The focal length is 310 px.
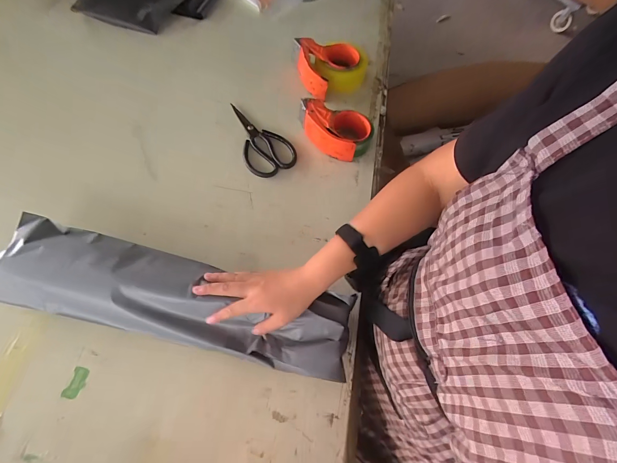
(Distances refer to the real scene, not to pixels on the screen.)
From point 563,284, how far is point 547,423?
0.279ft

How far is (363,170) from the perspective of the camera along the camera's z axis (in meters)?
0.652

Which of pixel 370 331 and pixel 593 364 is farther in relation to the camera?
pixel 370 331

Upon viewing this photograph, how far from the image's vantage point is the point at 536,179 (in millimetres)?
220

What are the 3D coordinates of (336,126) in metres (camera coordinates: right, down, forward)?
(0.059, -0.217, 0.642)

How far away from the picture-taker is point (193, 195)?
1.906ft

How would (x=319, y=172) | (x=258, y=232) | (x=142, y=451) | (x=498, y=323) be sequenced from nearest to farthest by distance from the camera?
(x=498, y=323) → (x=142, y=451) → (x=258, y=232) → (x=319, y=172)

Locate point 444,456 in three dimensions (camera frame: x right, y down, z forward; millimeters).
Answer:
(155, 257, 356)

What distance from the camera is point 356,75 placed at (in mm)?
723

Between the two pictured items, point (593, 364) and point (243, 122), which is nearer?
point (593, 364)

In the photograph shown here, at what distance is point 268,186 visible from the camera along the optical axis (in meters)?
0.612

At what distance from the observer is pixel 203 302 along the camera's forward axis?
0.450 metres

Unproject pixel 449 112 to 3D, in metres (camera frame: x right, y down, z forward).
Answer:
(0.599, -0.506, 1.326)

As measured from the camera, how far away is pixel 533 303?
0.650ft

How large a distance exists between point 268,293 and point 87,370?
0.292m

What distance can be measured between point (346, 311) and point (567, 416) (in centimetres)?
29.8

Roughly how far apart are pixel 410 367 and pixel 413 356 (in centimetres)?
1.4

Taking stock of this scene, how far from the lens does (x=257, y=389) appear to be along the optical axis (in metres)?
0.453

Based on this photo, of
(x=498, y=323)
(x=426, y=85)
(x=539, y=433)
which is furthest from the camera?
(x=426, y=85)

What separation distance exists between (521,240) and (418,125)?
4.081 feet

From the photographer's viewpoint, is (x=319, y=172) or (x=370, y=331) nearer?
(x=370, y=331)

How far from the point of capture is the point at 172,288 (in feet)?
1.483

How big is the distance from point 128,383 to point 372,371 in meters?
0.358
